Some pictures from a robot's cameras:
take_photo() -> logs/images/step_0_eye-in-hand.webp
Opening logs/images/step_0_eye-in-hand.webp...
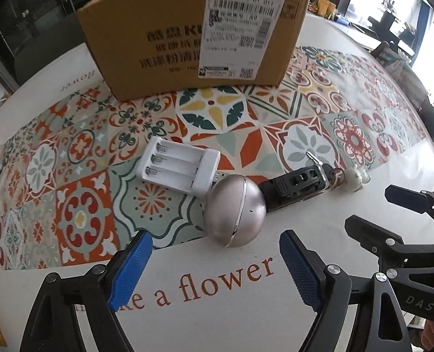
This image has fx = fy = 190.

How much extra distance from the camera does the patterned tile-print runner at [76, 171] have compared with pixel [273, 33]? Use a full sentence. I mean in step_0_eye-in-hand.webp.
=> The extra depth of the patterned tile-print runner at [76, 171] over pixel [273, 33] is 34mm.
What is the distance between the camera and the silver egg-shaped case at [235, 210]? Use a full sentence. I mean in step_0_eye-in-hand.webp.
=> The silver egg-shaped case at [235, 210] appears at a camera distance of 145mm.
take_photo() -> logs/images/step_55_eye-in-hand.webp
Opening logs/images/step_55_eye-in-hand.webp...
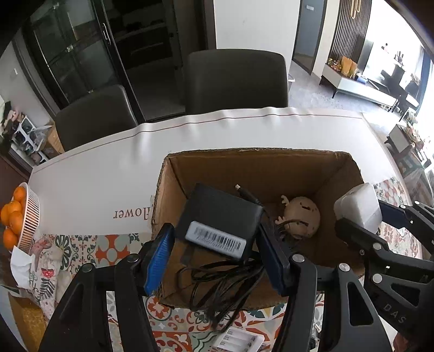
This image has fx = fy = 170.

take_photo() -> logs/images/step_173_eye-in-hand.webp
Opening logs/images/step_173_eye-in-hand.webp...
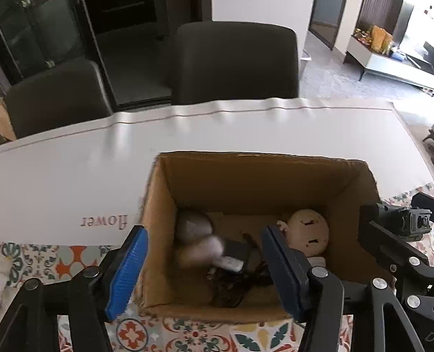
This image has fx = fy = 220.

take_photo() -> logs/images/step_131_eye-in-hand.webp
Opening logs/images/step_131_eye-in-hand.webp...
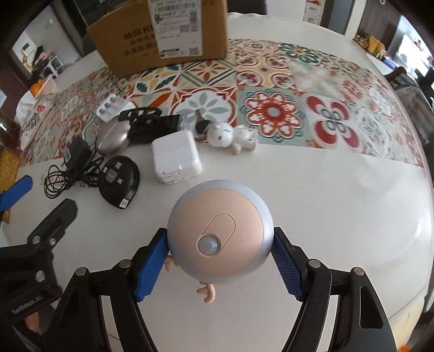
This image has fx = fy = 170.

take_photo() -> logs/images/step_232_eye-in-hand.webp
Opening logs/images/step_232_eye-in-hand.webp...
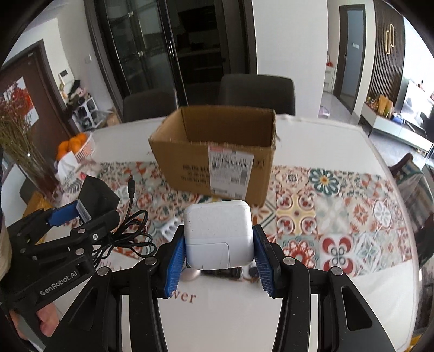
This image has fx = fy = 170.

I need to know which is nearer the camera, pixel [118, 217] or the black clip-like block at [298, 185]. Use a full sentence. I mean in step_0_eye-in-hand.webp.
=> In the depth comparison of pixel [118, 217] and the black clip-like block at [298, 185], the closer one is the black clip-like block at [298, 185].
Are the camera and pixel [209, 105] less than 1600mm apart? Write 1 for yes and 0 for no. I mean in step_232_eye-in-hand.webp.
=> 0
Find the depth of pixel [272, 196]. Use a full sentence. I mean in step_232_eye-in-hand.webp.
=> The camera sees pixel [272, 196] at a depth of 370mm.
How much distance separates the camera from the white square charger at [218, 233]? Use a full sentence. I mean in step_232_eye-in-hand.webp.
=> The depth of the white square charger at [218, 233] is 99mm.
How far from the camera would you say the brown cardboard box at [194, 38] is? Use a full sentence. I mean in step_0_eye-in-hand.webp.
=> The camera depth at the brown cardboard box at [194, 38] is 155mm.
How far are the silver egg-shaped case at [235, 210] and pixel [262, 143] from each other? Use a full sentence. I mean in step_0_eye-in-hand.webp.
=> The actual distance between the silver egg-shaped case at [235, 210] and pixel [262, 143] is close to 93mm.
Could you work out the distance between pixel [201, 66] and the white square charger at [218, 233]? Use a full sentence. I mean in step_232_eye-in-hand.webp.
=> Pixel [201, 66] and the white square charger at [218, 233] sit about 3569mm from each other.
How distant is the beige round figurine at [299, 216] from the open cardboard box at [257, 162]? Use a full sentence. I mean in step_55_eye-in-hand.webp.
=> The segment joining the open cardboard box at [257, 162] and the beige round figurine at [299, 216] has a length of 124mm.
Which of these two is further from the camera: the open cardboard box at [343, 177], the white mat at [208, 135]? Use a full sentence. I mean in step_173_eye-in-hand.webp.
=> Of the open cardboard box at [343, 177] and the white mat at [208, 135], the more remote from the camera is the white mat.
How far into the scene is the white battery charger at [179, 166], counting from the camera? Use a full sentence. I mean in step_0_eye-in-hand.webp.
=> Relative to the camera, the white battery charger at [179, 166] sits at a depth of 182mm.
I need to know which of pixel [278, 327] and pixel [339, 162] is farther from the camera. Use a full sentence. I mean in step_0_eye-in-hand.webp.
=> Comparing how far pixel [278, 327] and pixel [339, 162] are from the camera, the farther is pixel [339, 162].
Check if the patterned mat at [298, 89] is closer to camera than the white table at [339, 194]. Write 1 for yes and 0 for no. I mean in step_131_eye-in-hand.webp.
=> 0
